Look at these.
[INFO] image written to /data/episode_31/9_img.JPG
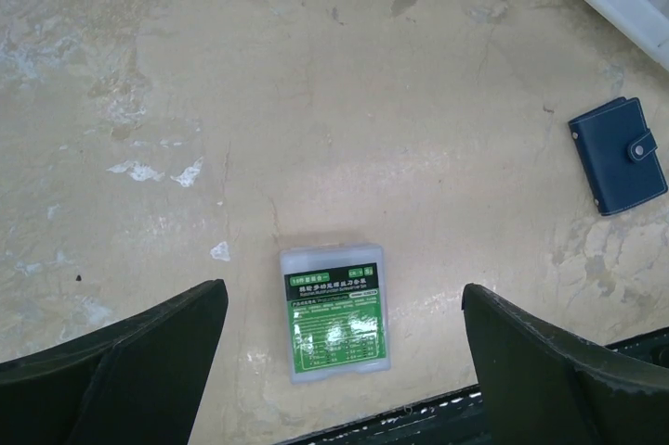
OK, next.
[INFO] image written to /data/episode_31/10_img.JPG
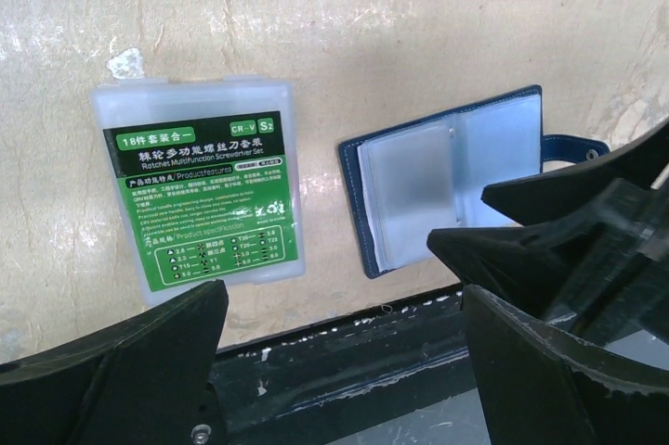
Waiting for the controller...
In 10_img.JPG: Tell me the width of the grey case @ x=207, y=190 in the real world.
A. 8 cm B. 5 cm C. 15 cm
A
